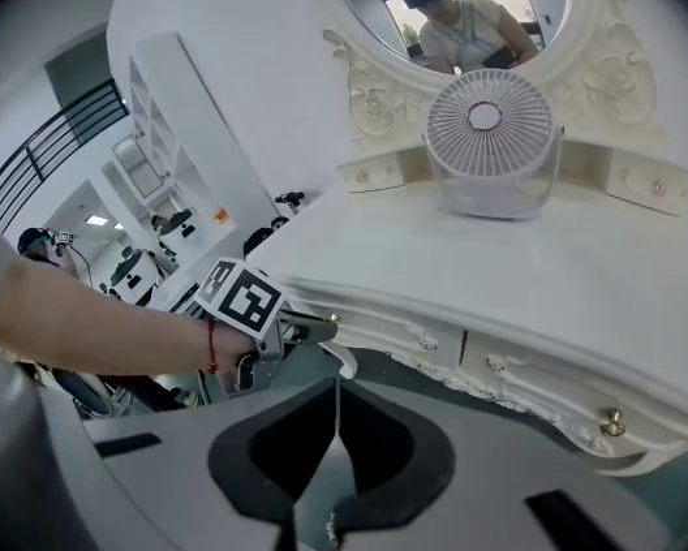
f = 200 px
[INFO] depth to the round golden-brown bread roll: No round golden-brown bread roll in view.
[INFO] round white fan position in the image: 484,138
